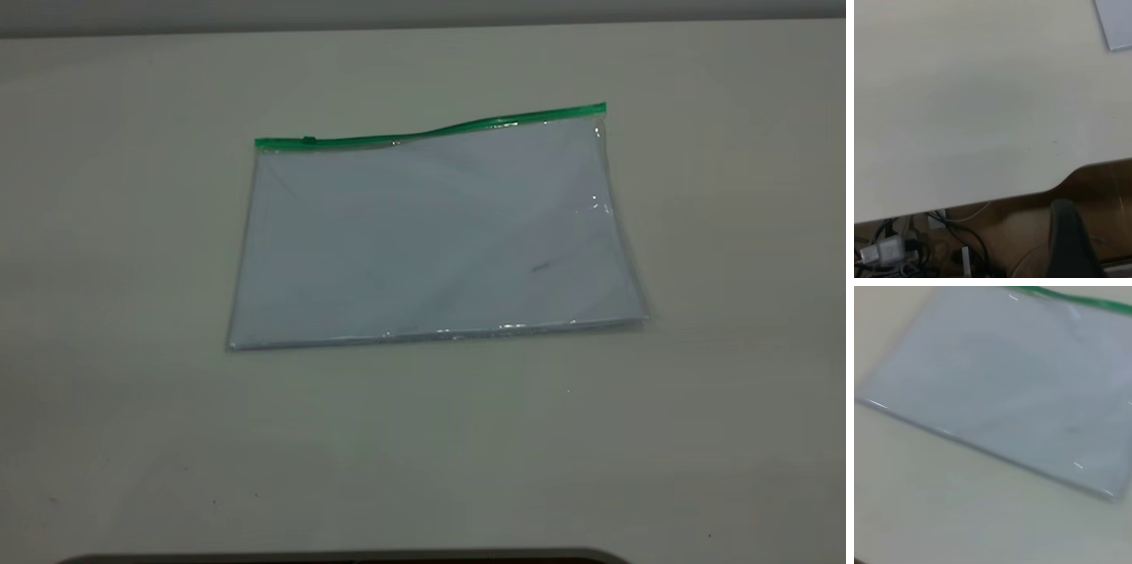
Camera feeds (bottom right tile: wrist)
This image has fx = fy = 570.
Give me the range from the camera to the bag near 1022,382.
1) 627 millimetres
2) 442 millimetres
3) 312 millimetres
1)
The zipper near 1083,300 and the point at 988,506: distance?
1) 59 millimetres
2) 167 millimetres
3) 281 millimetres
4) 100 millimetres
3)
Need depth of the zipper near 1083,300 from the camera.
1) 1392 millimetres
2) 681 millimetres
2)
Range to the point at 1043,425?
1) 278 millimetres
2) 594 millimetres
2)
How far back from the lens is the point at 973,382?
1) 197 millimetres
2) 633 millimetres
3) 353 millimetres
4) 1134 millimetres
2)
